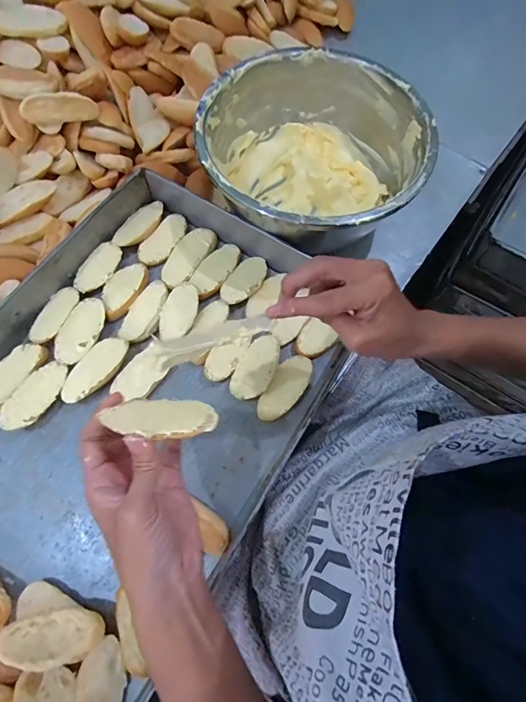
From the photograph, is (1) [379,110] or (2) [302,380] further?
(1) [379,110]

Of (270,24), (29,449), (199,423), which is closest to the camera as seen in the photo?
(199,423)

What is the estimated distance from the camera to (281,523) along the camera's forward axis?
0.388 meters

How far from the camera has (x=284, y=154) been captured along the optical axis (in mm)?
569

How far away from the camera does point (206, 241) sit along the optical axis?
50.8 centimetres

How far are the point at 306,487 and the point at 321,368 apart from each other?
142 mm

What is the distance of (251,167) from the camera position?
22.23 inches

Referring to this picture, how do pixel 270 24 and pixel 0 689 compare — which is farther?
pixel 270 24

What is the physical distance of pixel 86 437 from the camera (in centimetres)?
28.1

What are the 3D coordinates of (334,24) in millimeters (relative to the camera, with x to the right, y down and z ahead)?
(131, -597, 678)

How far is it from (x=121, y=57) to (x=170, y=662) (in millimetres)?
698

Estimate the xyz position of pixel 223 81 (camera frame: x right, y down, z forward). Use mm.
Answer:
(-51, -344, 473)

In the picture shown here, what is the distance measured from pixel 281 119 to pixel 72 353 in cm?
46.0

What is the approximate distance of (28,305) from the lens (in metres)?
0.453

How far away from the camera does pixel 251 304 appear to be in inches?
19.20

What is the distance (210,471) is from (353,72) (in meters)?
0.550

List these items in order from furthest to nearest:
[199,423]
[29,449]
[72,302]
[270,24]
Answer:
1. [270,24]
2. [72,302]
3. [29,449]
4. [199,423]

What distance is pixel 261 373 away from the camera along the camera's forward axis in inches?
17.39

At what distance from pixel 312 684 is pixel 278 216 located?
0.386 m

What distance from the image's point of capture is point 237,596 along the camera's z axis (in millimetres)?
401

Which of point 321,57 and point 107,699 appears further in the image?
point 321,57

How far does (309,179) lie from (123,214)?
0.267 metres

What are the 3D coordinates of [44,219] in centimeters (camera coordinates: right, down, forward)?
(-29.4, -17.6, 49.7)
